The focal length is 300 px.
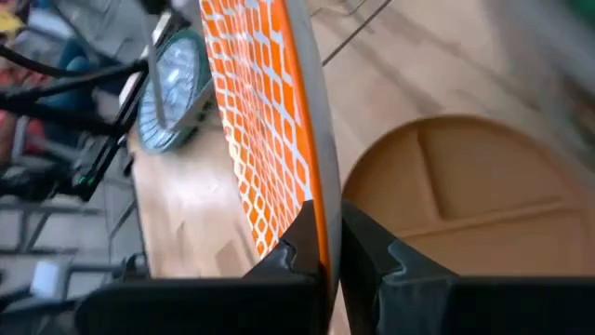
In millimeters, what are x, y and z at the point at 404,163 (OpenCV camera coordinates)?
(102, -5, 286)

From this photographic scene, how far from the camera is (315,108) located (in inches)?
2.78

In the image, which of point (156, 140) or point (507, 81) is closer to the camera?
point (507, 81)

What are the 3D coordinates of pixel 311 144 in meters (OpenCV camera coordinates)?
(0.004, -0.006, 0.071)

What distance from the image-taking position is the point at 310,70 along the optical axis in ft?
0.229

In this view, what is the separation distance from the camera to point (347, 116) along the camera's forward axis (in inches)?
13.94

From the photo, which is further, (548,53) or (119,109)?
(119,109)

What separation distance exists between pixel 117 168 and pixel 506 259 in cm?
84.5

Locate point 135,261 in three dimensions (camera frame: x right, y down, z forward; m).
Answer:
(-0.318, 0.182, 0.596)

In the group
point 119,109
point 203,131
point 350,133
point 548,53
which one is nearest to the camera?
point 548,53

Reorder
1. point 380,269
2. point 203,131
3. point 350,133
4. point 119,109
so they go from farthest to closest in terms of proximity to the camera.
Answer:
1. point 119,109
2. point 203,131
3. point 350,133
4. point 380,269

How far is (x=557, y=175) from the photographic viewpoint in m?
0.216

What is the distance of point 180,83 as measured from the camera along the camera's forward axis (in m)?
0.587

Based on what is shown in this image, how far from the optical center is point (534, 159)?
22.6 cm

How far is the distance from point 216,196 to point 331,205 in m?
0.434

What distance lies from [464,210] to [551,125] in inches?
3.51

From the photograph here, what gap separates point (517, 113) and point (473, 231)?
0.102 meters

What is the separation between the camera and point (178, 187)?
57.0 cm

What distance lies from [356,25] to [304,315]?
399mm

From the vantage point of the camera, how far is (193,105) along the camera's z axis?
51.4 centimetres

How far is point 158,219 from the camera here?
1.937 feet

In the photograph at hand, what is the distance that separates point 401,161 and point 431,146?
1.18 inches

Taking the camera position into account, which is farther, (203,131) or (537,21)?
(203,131)
